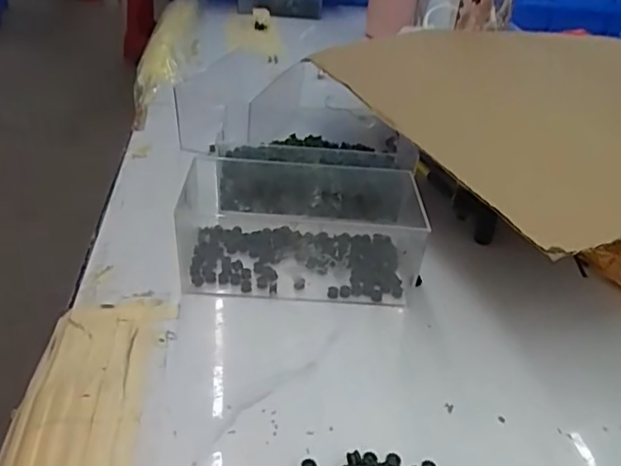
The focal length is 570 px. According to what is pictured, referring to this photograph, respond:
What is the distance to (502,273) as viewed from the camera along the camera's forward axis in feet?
1.602

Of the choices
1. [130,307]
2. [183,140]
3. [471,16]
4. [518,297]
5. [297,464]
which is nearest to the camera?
[297,464]

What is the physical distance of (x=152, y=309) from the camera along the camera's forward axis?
1.348ft

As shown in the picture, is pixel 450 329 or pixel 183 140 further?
pixel 183 140

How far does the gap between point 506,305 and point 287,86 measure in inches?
14.06

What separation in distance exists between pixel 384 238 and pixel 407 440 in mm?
203

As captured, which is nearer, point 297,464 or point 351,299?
point 297,464

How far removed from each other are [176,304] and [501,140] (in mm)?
455

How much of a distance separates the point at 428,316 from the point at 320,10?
91.1 centimetres

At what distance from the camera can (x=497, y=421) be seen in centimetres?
35.4

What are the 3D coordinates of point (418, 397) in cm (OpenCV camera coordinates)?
(6.7, 10.3, 36.0)

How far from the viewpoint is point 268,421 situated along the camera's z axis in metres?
0.339

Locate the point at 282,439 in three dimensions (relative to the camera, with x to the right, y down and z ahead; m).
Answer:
(-0.016, 0.118, 0.329)

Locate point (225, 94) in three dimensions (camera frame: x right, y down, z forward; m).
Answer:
(-0.097, -0.158, 0.652)

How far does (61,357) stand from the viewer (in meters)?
0.365

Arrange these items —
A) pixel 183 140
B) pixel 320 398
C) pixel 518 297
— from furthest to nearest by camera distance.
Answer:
pixel 183 140 → pixel 518 297 → pixel 320 398

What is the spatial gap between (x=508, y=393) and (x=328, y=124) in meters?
0.469

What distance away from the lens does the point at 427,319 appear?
0.425 meters

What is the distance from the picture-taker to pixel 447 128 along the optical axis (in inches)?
26.86

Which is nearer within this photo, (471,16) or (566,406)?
(566,406)

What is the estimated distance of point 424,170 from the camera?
2.015 feet

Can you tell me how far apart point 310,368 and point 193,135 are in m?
0.349

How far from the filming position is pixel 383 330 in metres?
0.411
